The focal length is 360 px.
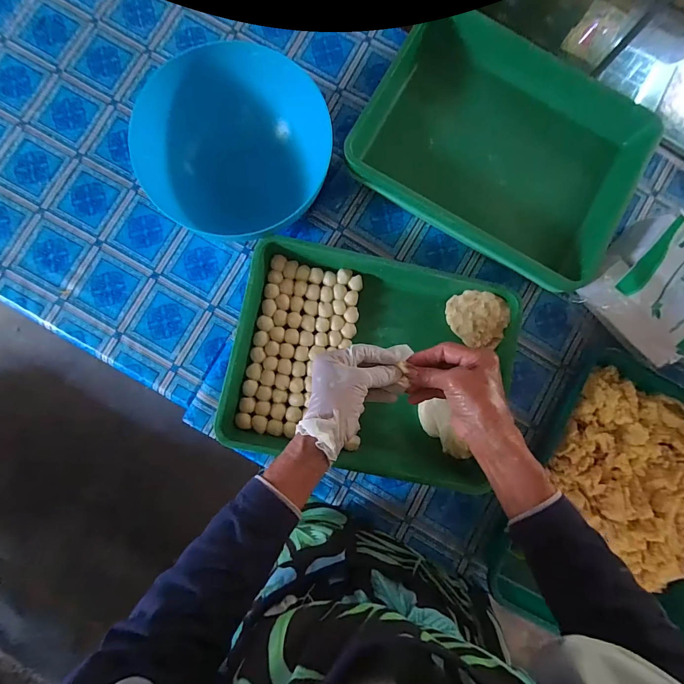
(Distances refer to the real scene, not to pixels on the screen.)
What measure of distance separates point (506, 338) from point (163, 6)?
2.323 ft

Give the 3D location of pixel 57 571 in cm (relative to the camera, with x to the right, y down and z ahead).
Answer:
(-88.3, 71.3, 112.4)

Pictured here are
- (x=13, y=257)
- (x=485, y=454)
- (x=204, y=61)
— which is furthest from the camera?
(x=13, y=257)

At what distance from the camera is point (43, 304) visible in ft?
1.679

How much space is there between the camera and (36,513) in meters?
1.123

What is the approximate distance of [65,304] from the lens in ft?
1.673

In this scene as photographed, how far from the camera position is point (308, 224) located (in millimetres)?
511

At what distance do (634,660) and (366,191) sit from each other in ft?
1.743

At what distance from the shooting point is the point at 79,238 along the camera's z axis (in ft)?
1.702

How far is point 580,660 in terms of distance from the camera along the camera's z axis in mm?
231

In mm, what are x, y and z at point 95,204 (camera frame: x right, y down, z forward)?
(-360, -201, 528)

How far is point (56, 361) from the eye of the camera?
1.165 m

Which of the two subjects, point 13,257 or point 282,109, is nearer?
point 282,109

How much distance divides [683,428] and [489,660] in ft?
1.444

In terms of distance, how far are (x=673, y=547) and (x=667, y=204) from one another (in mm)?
479

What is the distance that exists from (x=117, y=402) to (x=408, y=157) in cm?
130.6

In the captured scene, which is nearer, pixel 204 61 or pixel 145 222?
pixel 204 61

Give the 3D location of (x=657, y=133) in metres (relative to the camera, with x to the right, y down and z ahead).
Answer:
(0.401, -0.266, 0.460)

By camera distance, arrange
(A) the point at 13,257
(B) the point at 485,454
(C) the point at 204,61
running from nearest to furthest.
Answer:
(B) the point at 485,454 < (C) the point at 204,61 < (A) the point at 13,257

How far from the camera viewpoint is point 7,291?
514 mm

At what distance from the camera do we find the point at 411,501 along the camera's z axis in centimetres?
48.8

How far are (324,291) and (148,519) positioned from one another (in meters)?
1.312
